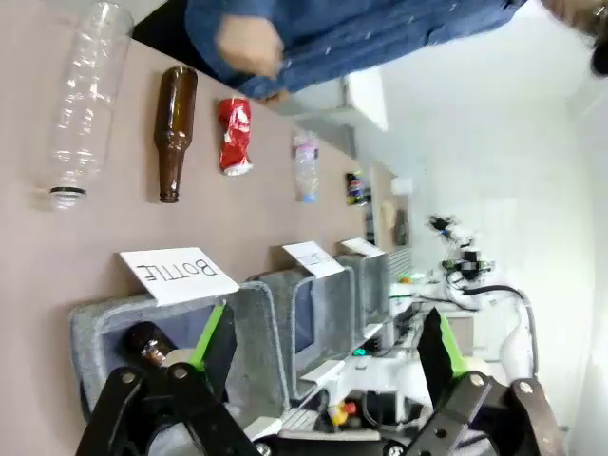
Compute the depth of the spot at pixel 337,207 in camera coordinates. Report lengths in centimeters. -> 109.3 cm.
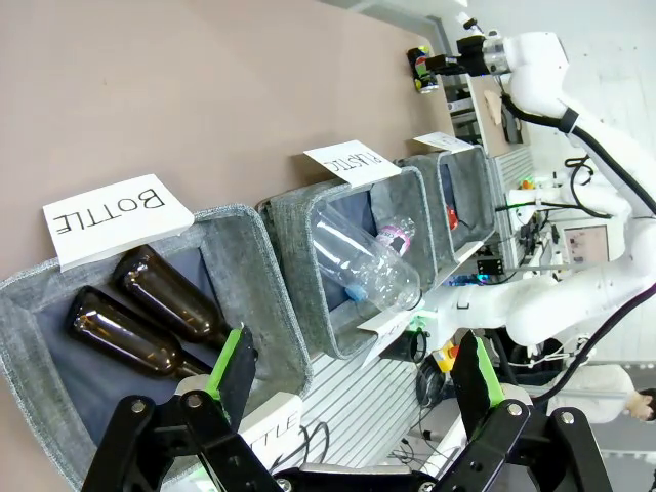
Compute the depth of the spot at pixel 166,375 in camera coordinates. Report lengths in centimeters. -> 35.5 cm.
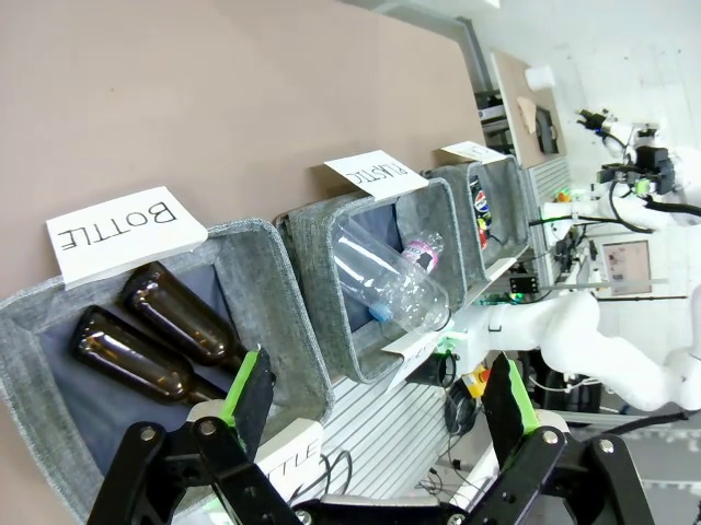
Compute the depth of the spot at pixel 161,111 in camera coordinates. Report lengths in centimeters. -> 39.5 cm.
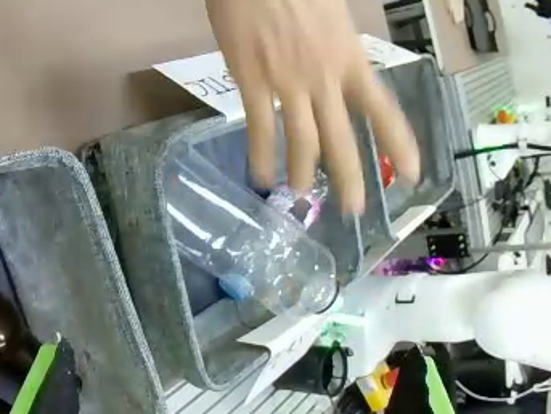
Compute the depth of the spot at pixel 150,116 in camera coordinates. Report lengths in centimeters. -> 57.2 cm.
